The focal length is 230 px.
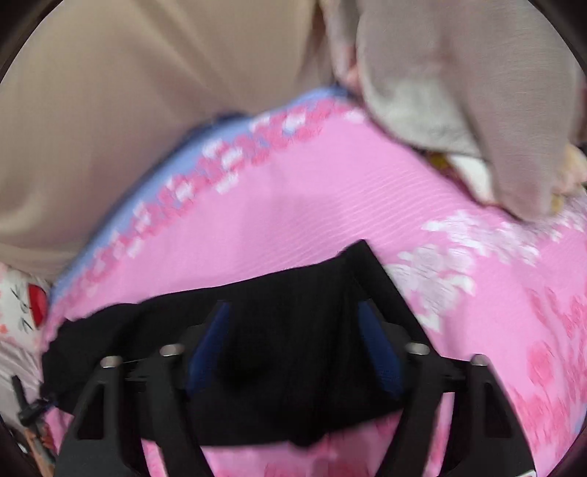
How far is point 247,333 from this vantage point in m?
0.141

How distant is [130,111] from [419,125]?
1.256 feet

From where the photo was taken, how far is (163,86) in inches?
8.86

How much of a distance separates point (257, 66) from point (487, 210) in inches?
12.59

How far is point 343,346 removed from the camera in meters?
0.120

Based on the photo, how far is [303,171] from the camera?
0.214 metres

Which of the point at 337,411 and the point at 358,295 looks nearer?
the point at 337,411

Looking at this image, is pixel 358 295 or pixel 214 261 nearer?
pixel 358 295

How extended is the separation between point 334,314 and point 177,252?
189 mm

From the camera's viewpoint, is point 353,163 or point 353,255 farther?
point 353,163

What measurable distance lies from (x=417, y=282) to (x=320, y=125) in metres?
0.213

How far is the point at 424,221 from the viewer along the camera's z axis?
0.467ft

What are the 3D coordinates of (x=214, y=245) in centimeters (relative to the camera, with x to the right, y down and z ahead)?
(-7.9, -0.1, 21.1)

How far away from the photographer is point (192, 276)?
0.655ft

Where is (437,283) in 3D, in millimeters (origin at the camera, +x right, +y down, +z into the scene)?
(88, 23, 121)

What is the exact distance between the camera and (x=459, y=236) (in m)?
0.129

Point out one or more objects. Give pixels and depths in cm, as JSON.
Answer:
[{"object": "pants", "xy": [293, 330], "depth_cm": 13.6}]

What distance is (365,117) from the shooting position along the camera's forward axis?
0.751 feet
